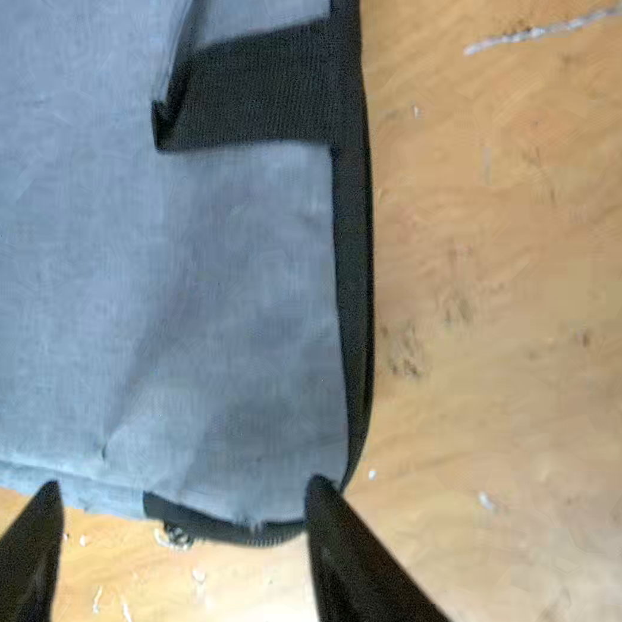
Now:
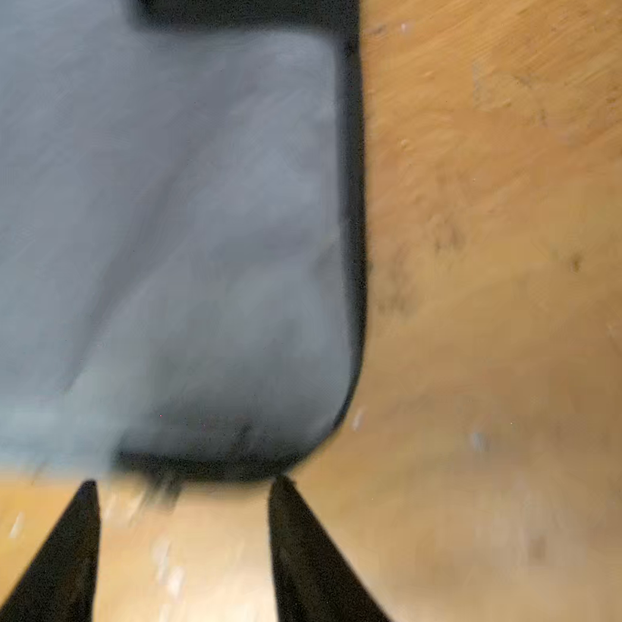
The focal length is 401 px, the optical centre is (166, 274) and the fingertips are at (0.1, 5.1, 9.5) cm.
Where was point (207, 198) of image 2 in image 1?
[211, 287]
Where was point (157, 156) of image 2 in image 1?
[175, 252]
